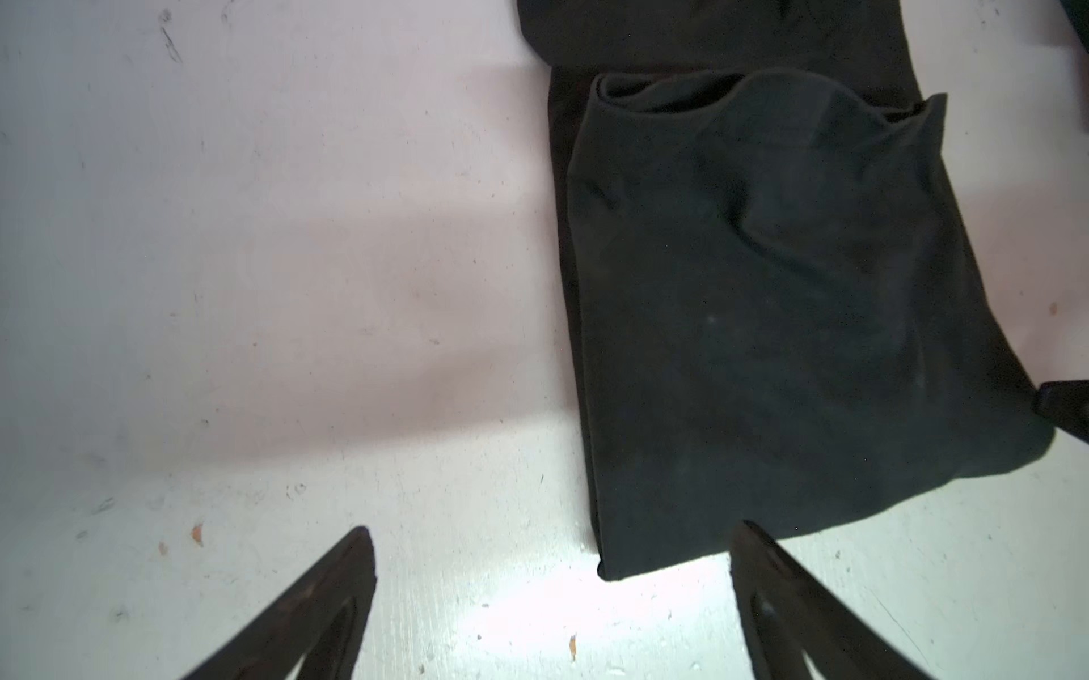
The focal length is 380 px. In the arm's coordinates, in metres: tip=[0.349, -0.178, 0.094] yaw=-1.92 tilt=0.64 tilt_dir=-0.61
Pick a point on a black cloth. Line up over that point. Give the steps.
Black cloth: at (800, 376)
Where the gripper would land: (508, 480)
Error right in the image ≈ 0.135 m
Error up in the image ≈ 0.044 m
Image right, in the arm's axes = (cos(yaw), sin(yaw)) = (cos(-1.92), sin(-1.92)) = (-0.342, -0.940)
Image up, in the arm's axes = (-sin(yaw), cos(yaw)) = (0.940, -0.342)
Move = error right * image right + error up * image up = 0.135 * (-0.342, -0.940) + 0.044 * (0.940, -0.342) = (-0.005, -0.142) m
Goal = tip + move = (0.349, -0.178) + (-0.005, -0.142) = (0.344, -0.320) m
Length of the move = sqrt((-0.005)^2 + (-0.142)^2) = 0.142 m
Lined up before moving (within 0.02 m)? 0.142 >= 0.02, so no
